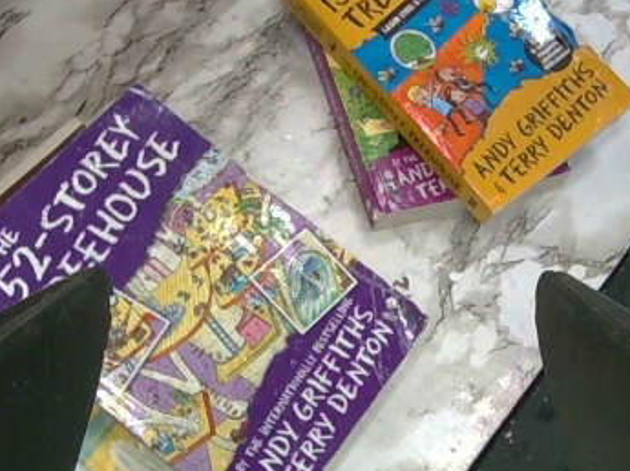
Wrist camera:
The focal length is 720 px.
Operator: If air were blown at the orange-yellow book at (484, 79) from the photo's middle outward, which way would the orange-yellow book at (484, 79) be pushed, left or right?
Robot: Right
Operator: If this photo were mirrored by mistake, on which side of the orange-yellow book at (484, 79) would the purple book at (258, 338) appear, left or right?
Robot: Right
